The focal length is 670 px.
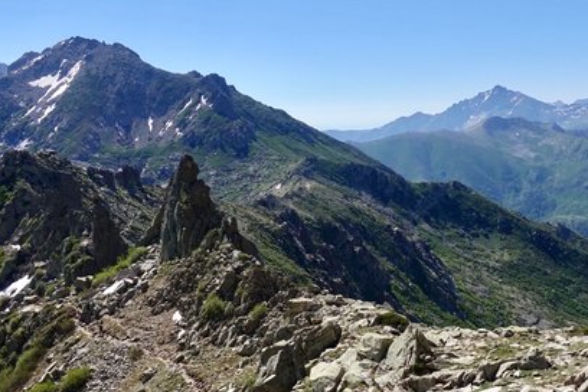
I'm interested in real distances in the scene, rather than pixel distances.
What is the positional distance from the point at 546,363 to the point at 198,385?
21248mm

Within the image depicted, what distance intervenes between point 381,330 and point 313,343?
4131 millimetres

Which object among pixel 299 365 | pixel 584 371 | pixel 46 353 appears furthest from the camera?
pixel 46 353

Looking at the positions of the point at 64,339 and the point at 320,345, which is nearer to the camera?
the point at 320,345

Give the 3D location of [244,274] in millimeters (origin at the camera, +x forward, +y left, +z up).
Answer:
(54332, 4041, -6447)

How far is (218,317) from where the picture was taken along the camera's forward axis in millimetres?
50531

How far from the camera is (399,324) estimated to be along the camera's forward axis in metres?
41.2

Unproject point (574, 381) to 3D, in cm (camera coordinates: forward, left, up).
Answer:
(2877, -1237, -819)

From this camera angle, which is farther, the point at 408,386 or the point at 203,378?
the point at 203,378

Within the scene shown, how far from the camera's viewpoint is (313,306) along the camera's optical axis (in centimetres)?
4710

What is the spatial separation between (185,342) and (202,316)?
2.45m

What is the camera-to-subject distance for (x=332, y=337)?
39.4 meters

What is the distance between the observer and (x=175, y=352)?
50081 millimetres

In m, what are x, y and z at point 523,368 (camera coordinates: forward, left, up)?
(31.54, -11.09, -8.32)

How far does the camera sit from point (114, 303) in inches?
2563

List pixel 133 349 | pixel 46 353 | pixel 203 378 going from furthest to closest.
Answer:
pixel 46 353, pixel 133 349, pixel 203 378

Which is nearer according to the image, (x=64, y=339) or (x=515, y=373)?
(x=515, y=373)

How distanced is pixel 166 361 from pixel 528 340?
989 inches

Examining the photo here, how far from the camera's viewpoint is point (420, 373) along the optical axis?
108ft

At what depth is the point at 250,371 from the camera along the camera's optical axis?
40236 millimetres

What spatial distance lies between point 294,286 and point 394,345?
17722 mm

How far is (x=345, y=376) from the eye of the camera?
3339 cm

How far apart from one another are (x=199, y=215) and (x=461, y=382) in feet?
173
